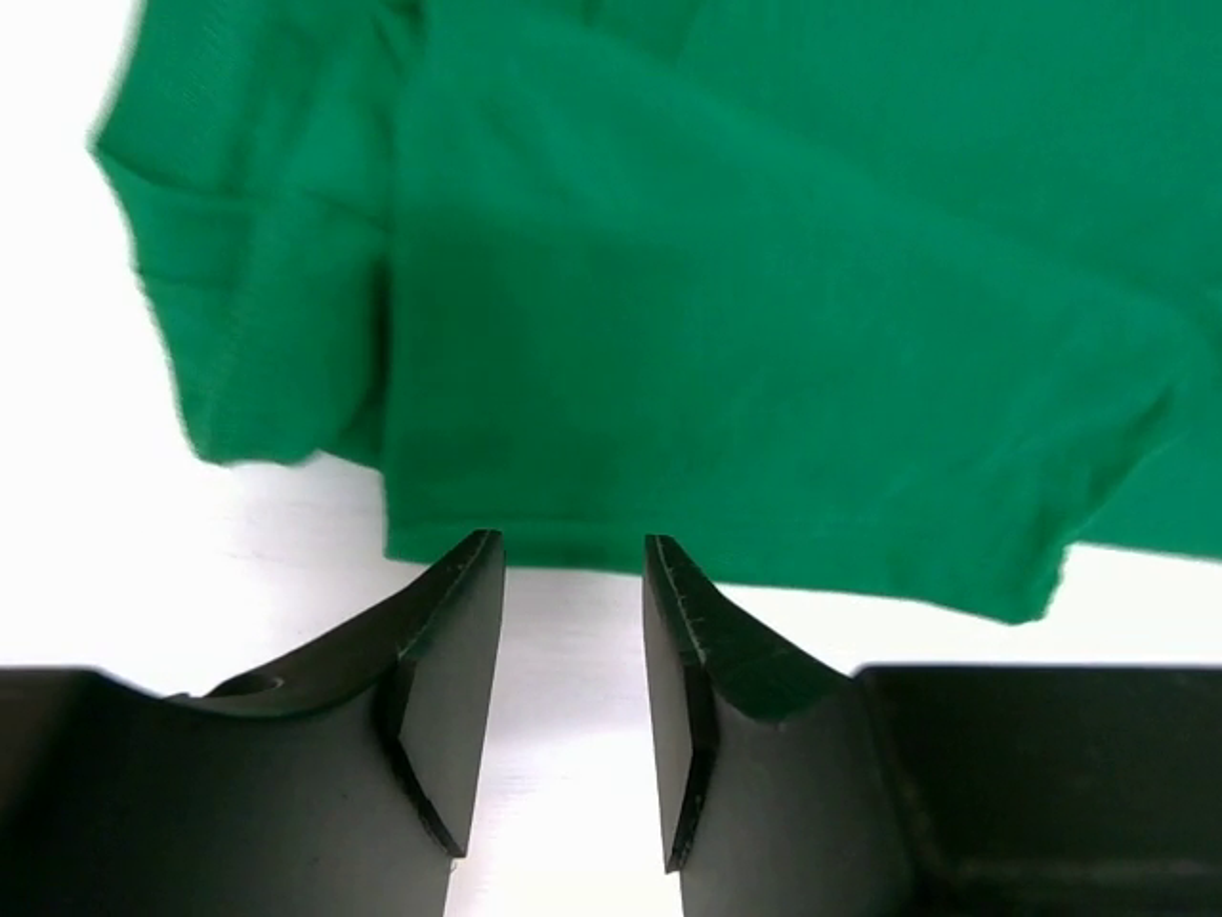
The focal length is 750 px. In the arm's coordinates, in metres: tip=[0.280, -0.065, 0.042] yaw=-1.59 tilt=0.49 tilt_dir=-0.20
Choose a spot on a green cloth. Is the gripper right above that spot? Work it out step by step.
Green cloth: pixel (821, 291)
Going straight down, the gripper lands at: (561, 478)
Gap right in the image ≈ 0.058 m
Gap up in the image ≈ 0.044 m
Image right, in the arm's axes = (cos(yaw), sin(yaw)) = (cos(-1.59), sin(-1.59)) = (-0.019, -1.000)
Image up, in the arm's axes = (-sin(yaw), cos(yaw)) = (1.000, -0.019)
Move = gap right × image right + gap up × image up = 0.058 × (-0.019, -1.000) + 0.044 × (1.000, -0.019) = (0.043, -0.059) m
Goal = tip + move = (0.280, -0.065) + (0.043, -0.059) = (0.323, -0.124) m
Distance to move = √(0.043² + (-0.059)²) = 0.073 m
Lined up (within 0.02 m)? 0.073 ≥ 0.02, so no
